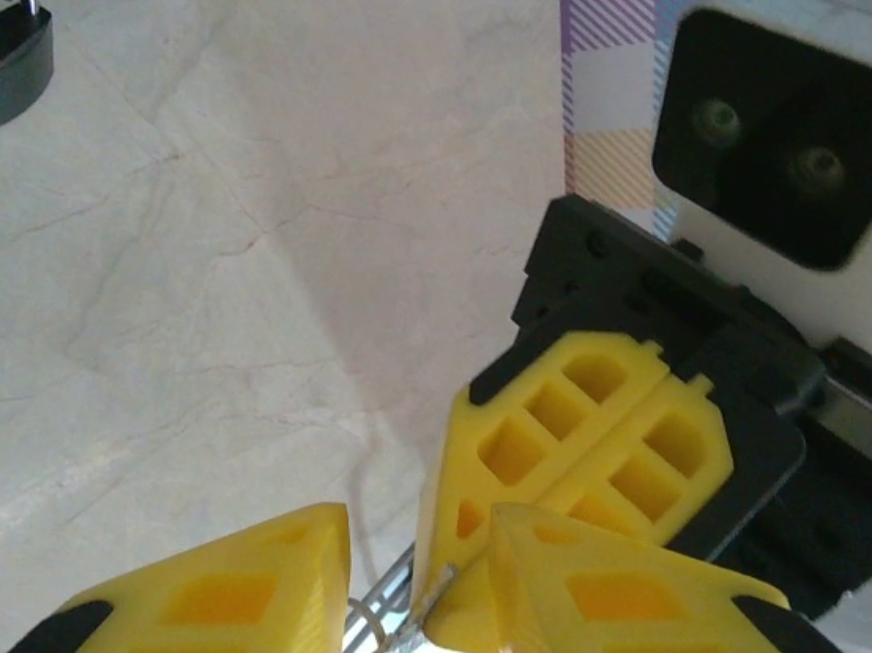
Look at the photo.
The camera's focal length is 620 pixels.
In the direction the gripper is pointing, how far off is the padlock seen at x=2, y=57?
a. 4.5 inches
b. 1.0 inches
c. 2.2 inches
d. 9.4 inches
a

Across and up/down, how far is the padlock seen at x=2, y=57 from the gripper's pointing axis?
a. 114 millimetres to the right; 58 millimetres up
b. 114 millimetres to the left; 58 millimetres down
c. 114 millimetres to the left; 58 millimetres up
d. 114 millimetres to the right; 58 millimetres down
c

